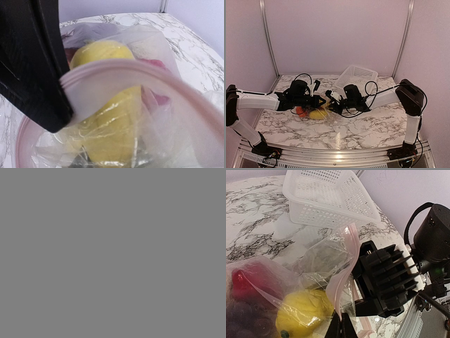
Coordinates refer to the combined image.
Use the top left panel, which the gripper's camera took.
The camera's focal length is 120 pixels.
Prompt: Seen from the camera, which is farther off, pixel 69,16 or pixel 55,86?
Response: pixel 69,16

Prompt: Tell me the distance from the viewpoint to pixel 65,22. Give it in millimeters.
Response: 430

Prompt: Out of pixel 180,4 and pixel 172,45, which is closer in?
Response: pixel 172,45

Prompt: Estimate the camera's range to pixel 203,47. Give it in millimeters.
Response: 326

Prompt: How distant is pixel 55,86 from pixel 69,16? Give it in millimeters.
Response: 548

Prompt: What's the distance from my viewpoint to pixel 25,66? Give it in millimeters.
Response: 28

Prompt: Distance of pixel 65,22 relative to pixel 203,47? Give it in millimeters.
Response: 538

